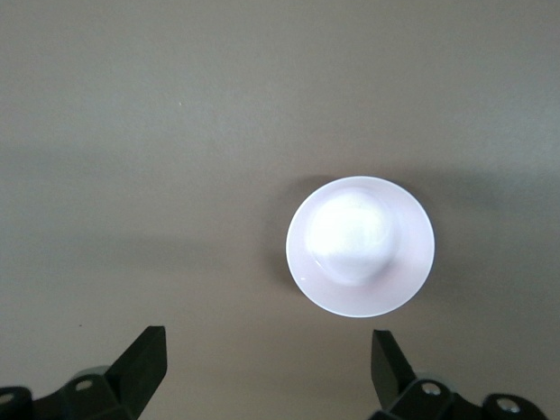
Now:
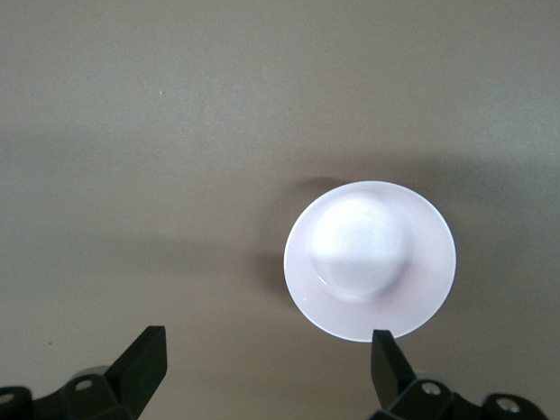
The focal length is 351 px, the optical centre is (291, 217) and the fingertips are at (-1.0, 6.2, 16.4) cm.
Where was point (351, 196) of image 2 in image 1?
[345, 190]
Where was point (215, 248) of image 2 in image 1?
[226, 240]
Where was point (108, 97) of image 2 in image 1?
[135, 108]
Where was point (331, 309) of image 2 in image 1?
[328, 290]
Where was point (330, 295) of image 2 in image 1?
[327, 278]
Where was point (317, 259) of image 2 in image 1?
[315, 246]
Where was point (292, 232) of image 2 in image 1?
[293, 222]
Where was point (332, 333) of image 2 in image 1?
[329, 309]
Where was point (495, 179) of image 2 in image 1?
[473, 180]
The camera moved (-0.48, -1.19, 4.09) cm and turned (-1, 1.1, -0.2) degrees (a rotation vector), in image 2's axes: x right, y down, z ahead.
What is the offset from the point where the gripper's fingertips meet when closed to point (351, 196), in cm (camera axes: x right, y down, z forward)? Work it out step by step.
Same point in image 1: (345, 190)
Lens distortion: small
Without the rotation = (345, 190) rotated by (1, -1.1, 0.2) degrees = (338, 184)
Disparity in x = 338 − 351 = -13 px
Pixels from centre = 338 − 291 = 47 px
Depth = (focal length × move right − pixels from centre × move ahead) / disparity = (351 × (-0.48) − 47 × 4.09) / (-13) = (-168.48 − 192.23) / (-13) = -360.71 / (-13) = 27.7 cm
Right of the camera = (x − centre x) × depth / focal length = (351 − 291) × 27.7 / 351 = 4.7 cm
Down from the camera = (y − centre y) × depth / focal length = (196 − 217) × 27.7 / 351 = -1.7 cm
Offset = (right, down, depth) − fingertips = (4.7, -1.7, 27.7) − (-1.0, 6.2, 16.4) = (5.7, -7.9, 11.3) cm
Between the fingers? no
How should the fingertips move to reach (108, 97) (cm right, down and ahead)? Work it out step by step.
Same point in image 1: (135, 108)
Lens distortion: small
Without the rotation = (135, 108) rotated by (1, -1.1, 0.2) degrees = (126, 100)
Disparity in x = 126 − 108 = 18 px
Pixels from centre = 126 − 291 = -165 px
Depth = (focal length × move right − pixels from centre × move ahead) / disparity = (351 × (-0.48) − (-165) × 4.09) / 18 = (-168.48 − (-674.85)) / 18 = 506.37 / 18 = 28.1 cm
Right of the camera ≈ -14.8 cm
Down from the camera ≈ -9.7 cm
Offset = (right, down, depth) − fingertips = (-14.8, -9.7, 28.1) − (-1.0, 6.2, 16.4) = (-13.8, -15.9, 11.7) cm
Between the fingers? no
